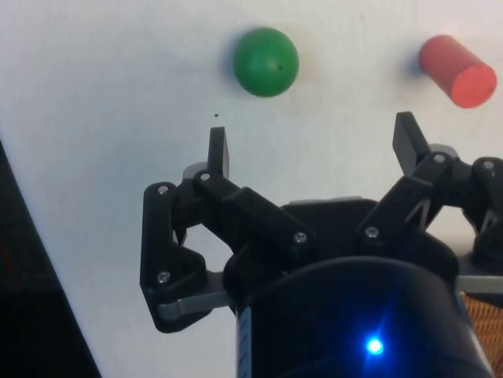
Can the hand, opened 10 centimeters, get around the green ball?
[A] No
[B] Yes
Answer:
[B] Yes
